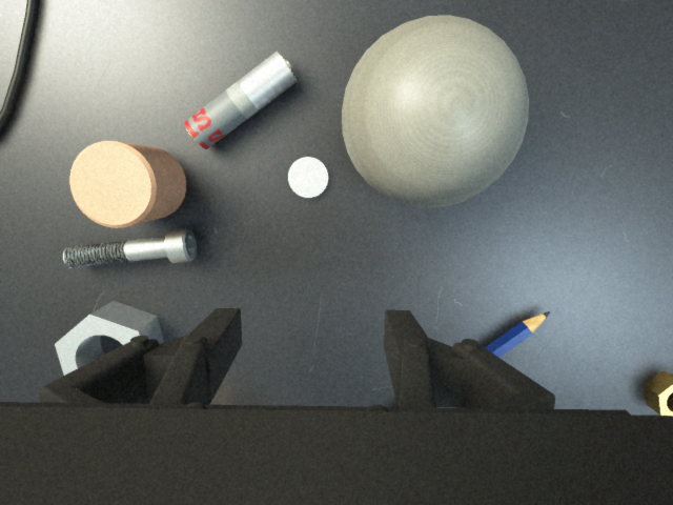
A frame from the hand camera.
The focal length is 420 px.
Operator: Tell me whether the jaws would still fall short of the nut near x=659, y=394 once pushed 2.4 cm along their axis.
Robot: yes
Operator: How far away along the pointing direction is the battery from the gripper fingertips?
Robot: about 4.1 cm
Operator: What is the lateral distance, with direction, from the gripper tips to the nut near x=105, y=323?
Robot: 9.4 cm to the left
Operator: How far past the fingertips, in the pointing direction, is the cylinder?
Robot: about 1.8 cm
Operator: On which side, left or right, of the fingers is the battery?
Robot: left
Operator: The coin, left or right of the fingertips, and how much?
Robot: 0.5 cm to the left
Operator: How much left-right adjustment before the fingers are lined up with the ball?
Robot: 3.8 cm to the right
